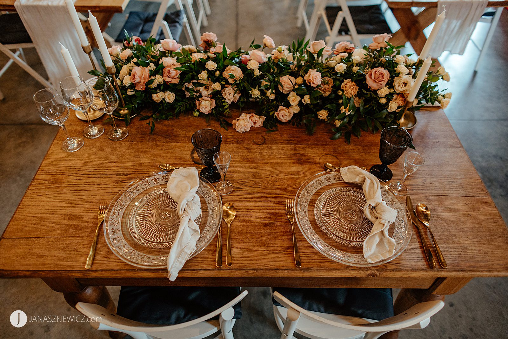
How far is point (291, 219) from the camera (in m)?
0.979
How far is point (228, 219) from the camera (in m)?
0.996
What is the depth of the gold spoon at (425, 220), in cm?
98.0
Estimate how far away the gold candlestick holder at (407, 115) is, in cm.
125.2
